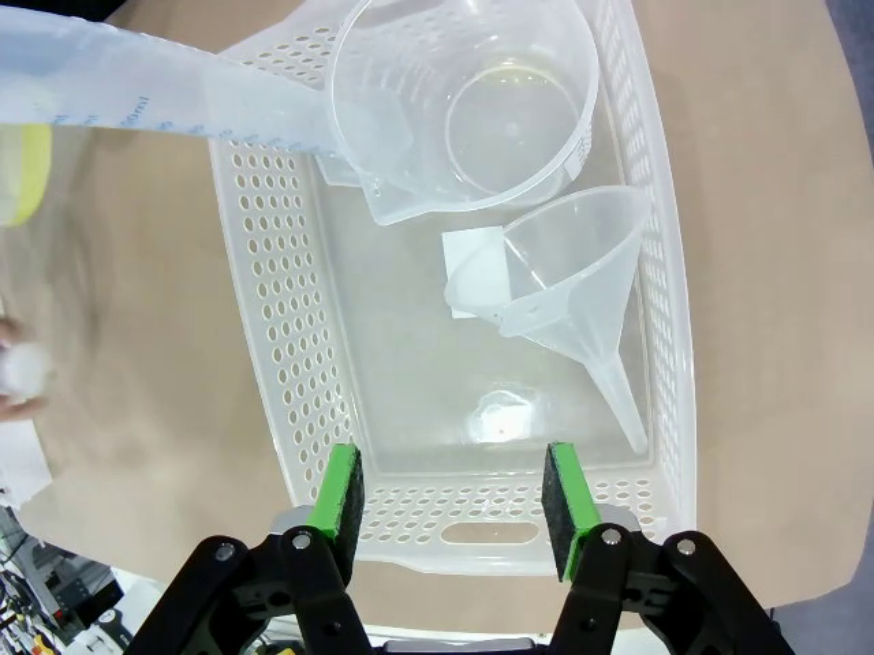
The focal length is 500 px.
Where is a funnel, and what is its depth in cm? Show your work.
Pixel: (575, 295)
Opposite edges: (454, 316), (625, 318)
Span in pixels = √((625 - 454)² + (318 - 316)²) = 171 px
Physical span ≈ 10.0 cm
Distance from the camera = focal length × physical span / span in pixels = 500 × 10.0 / 171 = 29.2 cm
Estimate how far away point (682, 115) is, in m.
0.232
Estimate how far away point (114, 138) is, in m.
0.352
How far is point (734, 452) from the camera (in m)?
0.263
